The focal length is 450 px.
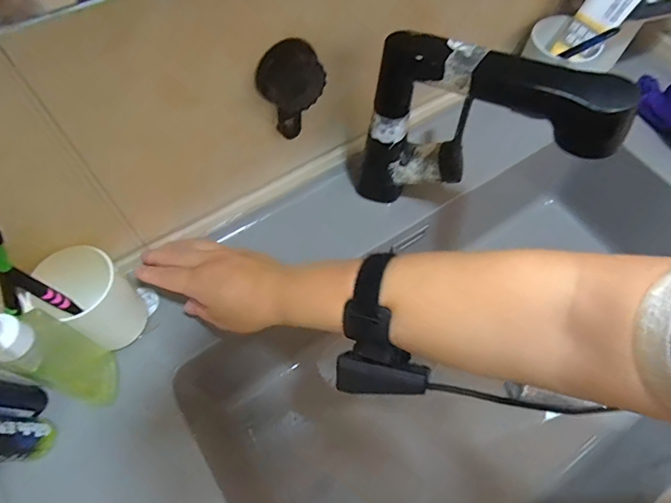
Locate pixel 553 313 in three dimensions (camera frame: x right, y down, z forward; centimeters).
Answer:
(11.9, 3.4, 24.5)

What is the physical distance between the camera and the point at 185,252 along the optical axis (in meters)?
0.406

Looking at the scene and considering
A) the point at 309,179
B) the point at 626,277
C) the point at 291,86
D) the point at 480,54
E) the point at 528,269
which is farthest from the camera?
the point at 309,179

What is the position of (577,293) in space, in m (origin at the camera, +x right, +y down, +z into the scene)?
(0.129, 0.022, 0.239)

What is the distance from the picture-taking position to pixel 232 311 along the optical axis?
1.202ft

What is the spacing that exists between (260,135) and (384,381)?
25.2cm

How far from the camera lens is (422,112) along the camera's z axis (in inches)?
21.80

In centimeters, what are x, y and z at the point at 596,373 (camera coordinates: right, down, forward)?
(13.4, 6.3, 23.1)

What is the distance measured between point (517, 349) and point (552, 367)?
0.066 feet

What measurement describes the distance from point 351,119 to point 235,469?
378 millimetres

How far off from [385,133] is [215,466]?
13.48 inches

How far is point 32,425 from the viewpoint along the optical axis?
360mm

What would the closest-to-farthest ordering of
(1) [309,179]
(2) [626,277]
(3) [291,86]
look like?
(2) [626,277] < (3) [291,86] < (1) [309,179]

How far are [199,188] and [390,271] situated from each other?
0.728ft

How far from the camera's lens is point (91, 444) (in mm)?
396

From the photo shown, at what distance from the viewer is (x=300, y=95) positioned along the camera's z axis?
377 millimetres

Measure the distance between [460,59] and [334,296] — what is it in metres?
0.201

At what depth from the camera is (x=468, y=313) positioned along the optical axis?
0.893ft

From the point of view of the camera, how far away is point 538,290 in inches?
9.91

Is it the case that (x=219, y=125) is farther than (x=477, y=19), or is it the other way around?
(x=477, y=19)

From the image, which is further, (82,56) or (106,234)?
(106,234)

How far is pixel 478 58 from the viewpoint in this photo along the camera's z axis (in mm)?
333
